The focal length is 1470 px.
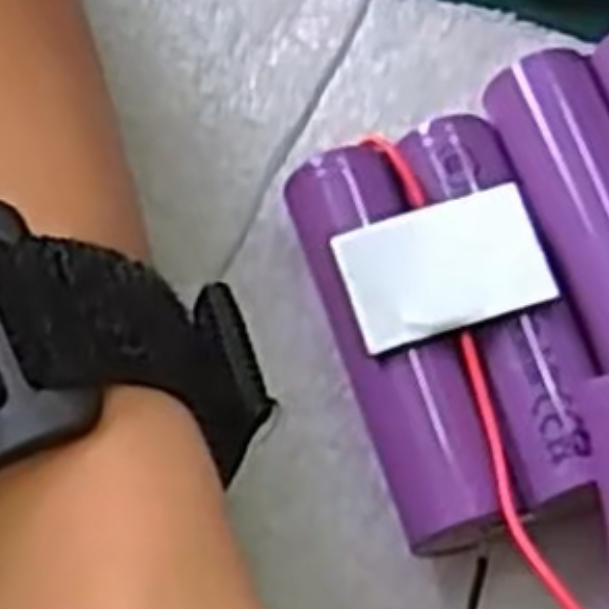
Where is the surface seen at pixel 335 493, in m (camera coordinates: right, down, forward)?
(0.005, 0.030, 0.233)

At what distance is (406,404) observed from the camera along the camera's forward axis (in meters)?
0.223

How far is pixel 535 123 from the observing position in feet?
0.793

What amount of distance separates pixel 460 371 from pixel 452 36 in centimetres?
7.4

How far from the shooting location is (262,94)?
263 millimetres

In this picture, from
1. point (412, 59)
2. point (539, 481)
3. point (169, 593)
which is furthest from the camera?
point (412, 59)

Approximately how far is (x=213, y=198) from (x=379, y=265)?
4.2 centimetres

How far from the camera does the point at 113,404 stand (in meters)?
0.181

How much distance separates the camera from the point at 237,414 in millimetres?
198

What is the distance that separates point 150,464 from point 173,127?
9.6 cm

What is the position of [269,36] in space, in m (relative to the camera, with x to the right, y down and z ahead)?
(-0.006, -0.048, 0.268)

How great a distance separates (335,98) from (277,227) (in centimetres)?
2.7

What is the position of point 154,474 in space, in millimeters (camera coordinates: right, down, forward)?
(-18, 21, 179)

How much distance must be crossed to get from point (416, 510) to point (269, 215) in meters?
0.062

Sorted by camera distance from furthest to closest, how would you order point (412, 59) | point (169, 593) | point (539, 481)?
point (412, 59), point (539, 481), point (169, 593)

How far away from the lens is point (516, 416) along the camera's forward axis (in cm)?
22.1

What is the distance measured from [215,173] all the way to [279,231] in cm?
1.6

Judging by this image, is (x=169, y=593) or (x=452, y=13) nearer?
(x=169, y=593)

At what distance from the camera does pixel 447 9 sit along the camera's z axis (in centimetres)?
27.2

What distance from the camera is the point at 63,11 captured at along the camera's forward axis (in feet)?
0.772

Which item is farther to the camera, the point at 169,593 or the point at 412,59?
the point at 412,59

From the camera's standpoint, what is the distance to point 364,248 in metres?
0.228
